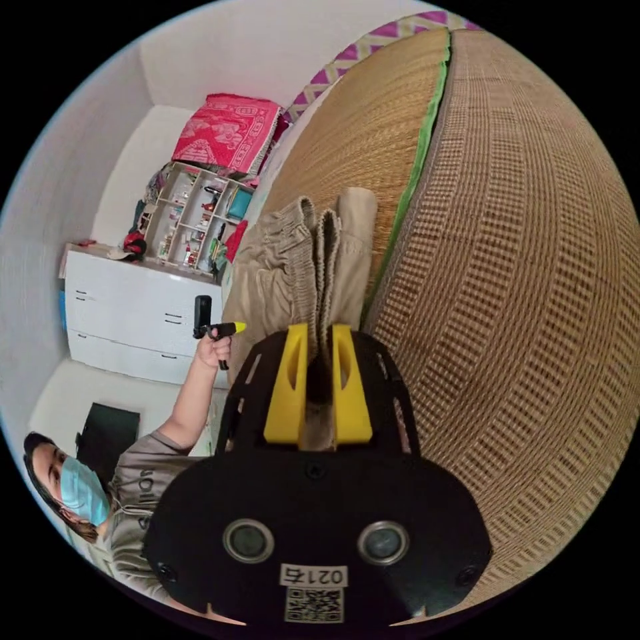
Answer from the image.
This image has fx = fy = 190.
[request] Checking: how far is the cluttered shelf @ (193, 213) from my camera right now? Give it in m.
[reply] 2.15 meters
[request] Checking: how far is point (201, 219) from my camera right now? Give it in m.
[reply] 2.21 meters
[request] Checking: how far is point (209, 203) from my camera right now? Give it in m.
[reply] 2.15 meters
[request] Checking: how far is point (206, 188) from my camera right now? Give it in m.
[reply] 1.99 meters
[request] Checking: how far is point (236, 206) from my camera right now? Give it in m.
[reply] 2.31 meters
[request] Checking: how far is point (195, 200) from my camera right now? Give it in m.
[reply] 2.06 meters
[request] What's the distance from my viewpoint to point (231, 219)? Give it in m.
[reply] 2.38 meters
